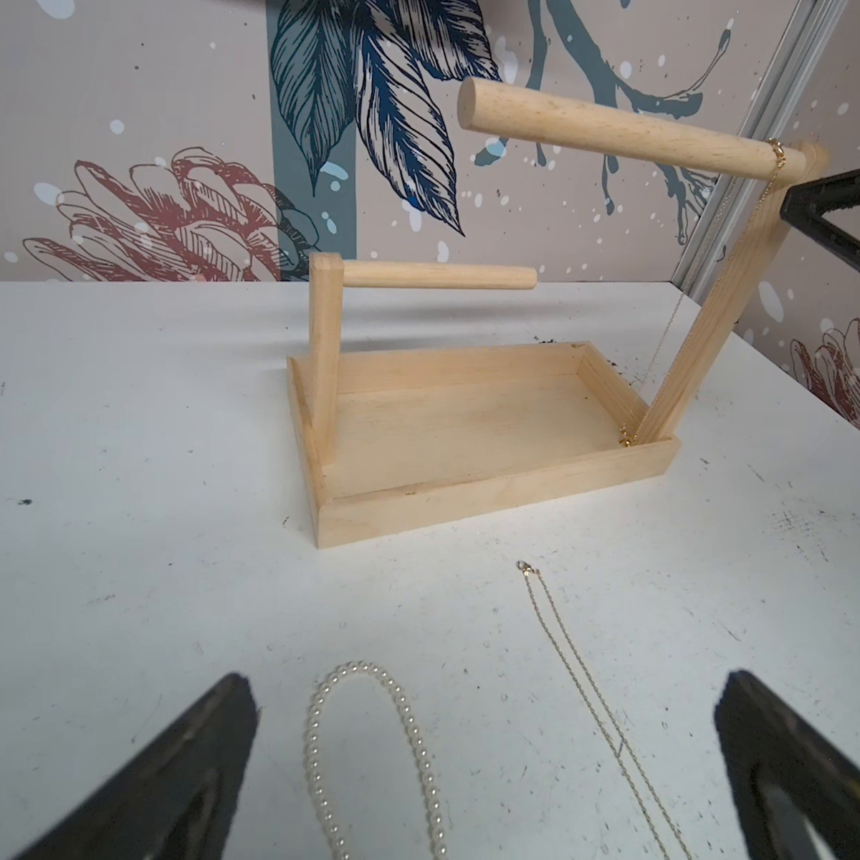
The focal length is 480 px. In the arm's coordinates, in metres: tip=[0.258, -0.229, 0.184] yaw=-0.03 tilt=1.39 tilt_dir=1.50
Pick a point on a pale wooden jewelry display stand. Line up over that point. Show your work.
Pale wooden jewelry display stand: at (431, 434)
Where the gripper would land: below the picture
Offset right in the picture: about -0.006 m
Offset up in the picture: about 0.271 m
Picture right, in the arm's axes = (cos(yaw), sin(yaw)) = (cos(-0.03), sin(-0.03)) = (1.000, -0.030)
Picture up, in the arm's axes = (-sin(yaw), cos(yaw)) = (0.030, 1.000)
Move = offset right * picture right + offset up * picture up = -0.006 * (1.000, -0.030) + 0.271 * (0.030, 1.000) = (0.002, 0.271) m
New position = tip + move = (0.258, -0.229) + (0.002, 0.271) = (0.260, 0.042) m
Length of the move = sqrt(0.002^2 + 0.271^2) = 0.271 m
Lined up before moving (within 0.02 m)? 0.271 >= 0.02, so no
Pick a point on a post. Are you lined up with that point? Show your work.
Post: at (766, 228)
Where the gripper would land: below the picture
Offset right in the picture: about 0.174 m
Offset up in the picture: about 0.268 m
Picture right, in the arm's axes = (cos(yaw), sin(yaw)) = (cos(-0.03), sin(-0.03)) = (1.000, -0.030)
Picture up, in the arm's axes = (-sin(yaw), cos(yaw)) = (0.030, 1.000)
Move = offset right * picture right + offset up * picture up = 0.174 * (1.000, -0.030) + 0.268 * (0.030, 1.000) = (0.182, 0.263) m
New position = tip + move = (0.258, -0.229) + (0.182, 0.263) = (0.440, 0.034) m
Length of the move = sqrt(0.182^2 + 0.263^2) = 0.320 m
Lined up (within 0.02 m)? 0.320 >= 0.02, so no
